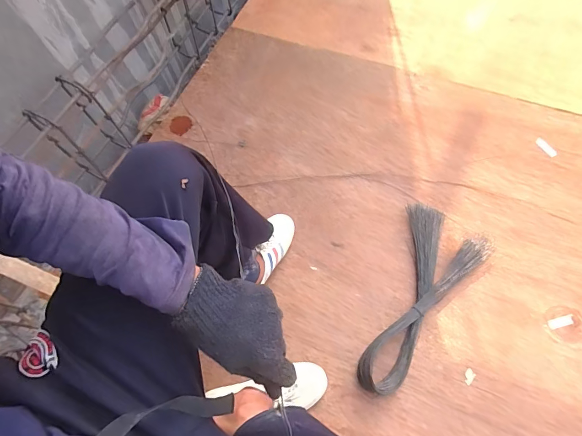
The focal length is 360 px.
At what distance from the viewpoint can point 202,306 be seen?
1.150 feet

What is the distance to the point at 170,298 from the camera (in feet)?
1.135

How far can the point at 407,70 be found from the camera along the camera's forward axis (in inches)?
43.09

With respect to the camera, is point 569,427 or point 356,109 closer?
point 569,427

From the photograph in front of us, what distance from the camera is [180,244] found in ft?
1.230

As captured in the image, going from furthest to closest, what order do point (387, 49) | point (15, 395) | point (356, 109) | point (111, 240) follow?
1. point (387, 49)
2. point (356, 109)
3. point (15, 395)
4. point (111, 240)

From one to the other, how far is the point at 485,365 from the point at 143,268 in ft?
2.303

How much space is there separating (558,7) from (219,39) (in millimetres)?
1174

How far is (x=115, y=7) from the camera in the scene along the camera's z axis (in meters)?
1.023

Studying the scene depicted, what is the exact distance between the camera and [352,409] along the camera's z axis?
27.47 inches

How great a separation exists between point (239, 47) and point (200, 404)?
3.777 feet

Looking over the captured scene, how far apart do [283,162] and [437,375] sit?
0.619m

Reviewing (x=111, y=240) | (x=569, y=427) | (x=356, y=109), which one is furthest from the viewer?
(x=356, y=109)

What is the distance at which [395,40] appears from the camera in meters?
1.171

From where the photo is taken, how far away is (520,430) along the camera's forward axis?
66.7cm

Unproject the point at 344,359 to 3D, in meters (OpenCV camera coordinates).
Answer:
(0.111, 0.293, 0.741)

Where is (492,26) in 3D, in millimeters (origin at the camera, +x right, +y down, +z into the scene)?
(676, -644, 1203)

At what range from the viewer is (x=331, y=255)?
2.775 feet

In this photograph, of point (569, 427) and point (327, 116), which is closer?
point (569, 427)

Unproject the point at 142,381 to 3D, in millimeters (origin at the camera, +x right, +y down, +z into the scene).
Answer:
(-164, 182, 396)

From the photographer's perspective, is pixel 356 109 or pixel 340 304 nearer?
pixel 340 304

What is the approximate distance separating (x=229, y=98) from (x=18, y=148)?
0.560 m

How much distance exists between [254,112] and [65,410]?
880 millimetres
